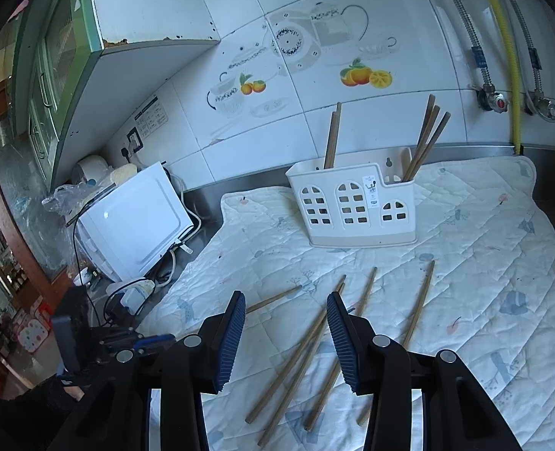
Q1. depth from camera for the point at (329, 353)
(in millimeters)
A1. 232 mm

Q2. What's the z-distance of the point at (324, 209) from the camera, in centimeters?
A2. 36.7 cm

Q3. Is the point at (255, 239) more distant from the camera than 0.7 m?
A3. nope

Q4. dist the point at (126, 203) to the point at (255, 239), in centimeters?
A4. 36.3 cm

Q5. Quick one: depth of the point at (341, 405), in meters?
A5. 0.173 m

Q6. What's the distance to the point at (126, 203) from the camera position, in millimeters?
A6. 527 mm

